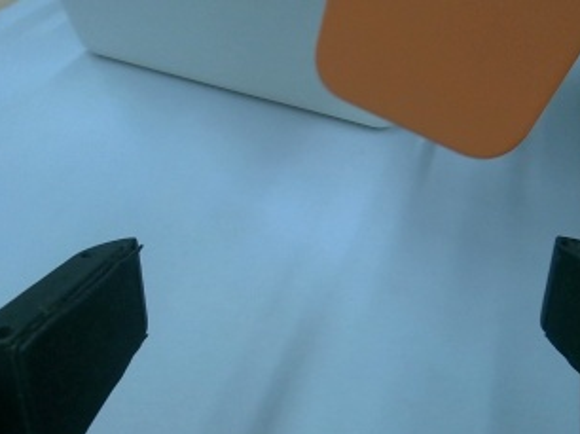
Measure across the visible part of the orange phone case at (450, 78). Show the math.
True size ≈ 7.1 cm
Endpoints: (323, 78), (561, 78)
Apparent size = 561 - 323 = 238 px
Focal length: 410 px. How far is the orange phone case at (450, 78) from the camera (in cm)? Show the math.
Distance = focal length · true size / apparent size = 410 · 7.1 / 238 = 12.2 cm
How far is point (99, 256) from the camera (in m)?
0.08
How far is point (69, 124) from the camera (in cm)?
28.2
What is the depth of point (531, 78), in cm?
11.3
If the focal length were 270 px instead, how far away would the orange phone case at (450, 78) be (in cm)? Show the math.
Distance = focal length · true size / apparent size = 270 · 7.1 / 238 = 8.1 cm
